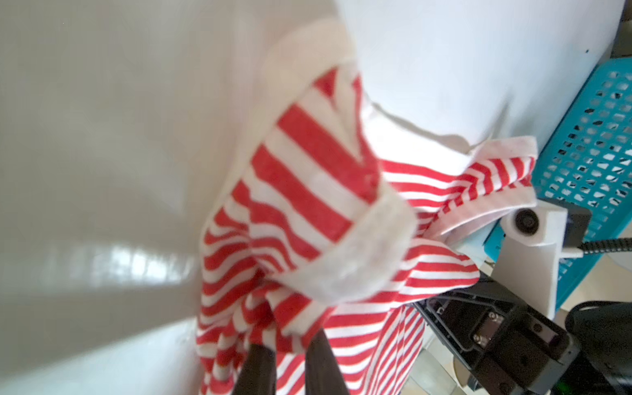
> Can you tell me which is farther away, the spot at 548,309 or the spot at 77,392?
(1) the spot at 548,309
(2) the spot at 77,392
(1) the spot at 548,309
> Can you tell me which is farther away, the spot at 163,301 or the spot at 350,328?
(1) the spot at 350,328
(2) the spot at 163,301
(1) the spot at 350,328
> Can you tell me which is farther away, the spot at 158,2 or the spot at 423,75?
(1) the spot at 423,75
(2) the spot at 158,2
(1) the spot at 423,75
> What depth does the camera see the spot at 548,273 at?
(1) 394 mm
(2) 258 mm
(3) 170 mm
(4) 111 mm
(2) 258 mm
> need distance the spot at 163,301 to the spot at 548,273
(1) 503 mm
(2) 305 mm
(2) 305 mm
